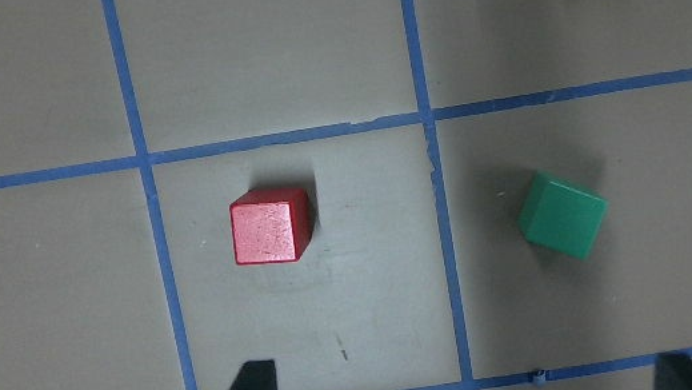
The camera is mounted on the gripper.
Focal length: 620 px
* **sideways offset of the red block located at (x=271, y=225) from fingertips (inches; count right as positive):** -4.7
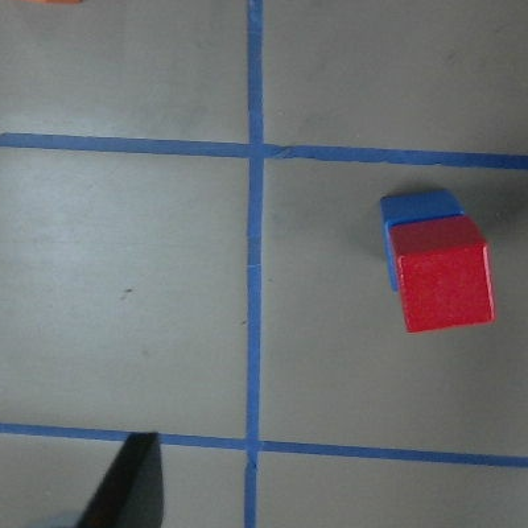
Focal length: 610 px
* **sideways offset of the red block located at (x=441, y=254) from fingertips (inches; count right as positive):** 2.6
